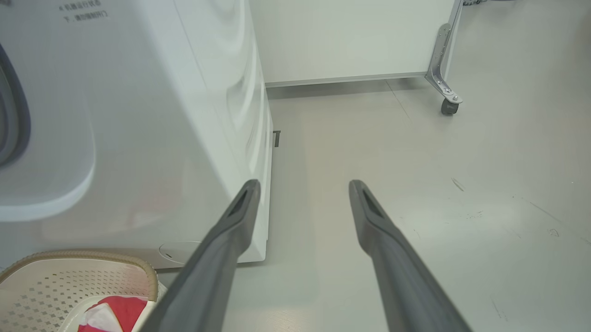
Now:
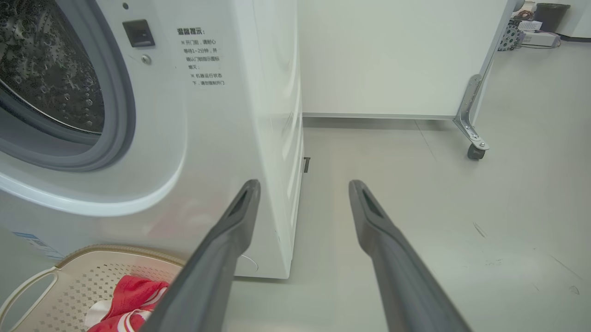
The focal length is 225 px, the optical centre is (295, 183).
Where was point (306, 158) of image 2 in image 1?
[276, 132]
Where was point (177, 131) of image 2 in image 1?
[80, 98]
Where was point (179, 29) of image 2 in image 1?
out of view
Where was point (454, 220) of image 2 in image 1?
[432, 178]
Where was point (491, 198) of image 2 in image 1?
[467, 152]
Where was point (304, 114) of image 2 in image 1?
[267, 83]
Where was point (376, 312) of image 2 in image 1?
[360, 282]
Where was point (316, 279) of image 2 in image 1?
[296, 256]
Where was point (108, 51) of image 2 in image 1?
out of view
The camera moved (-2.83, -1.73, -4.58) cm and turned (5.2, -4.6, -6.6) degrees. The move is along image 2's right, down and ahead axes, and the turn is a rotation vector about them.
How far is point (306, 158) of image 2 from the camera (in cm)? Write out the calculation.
Match in image 1: (276, 132)
Lens distortion: small
Corrected for the turn = (276, 132) rotated by (-5.2, 4.6, 6.6) degrees = (299, 152)
Parallax in x = 299 - 306 = -7 px, too small to triangulate
Depth: about 82.3 cm
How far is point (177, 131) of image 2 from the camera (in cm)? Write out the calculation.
Match in image 1: (80, 98)
Lens distortion: too large to triangulate
Depth: about 25.5 cm
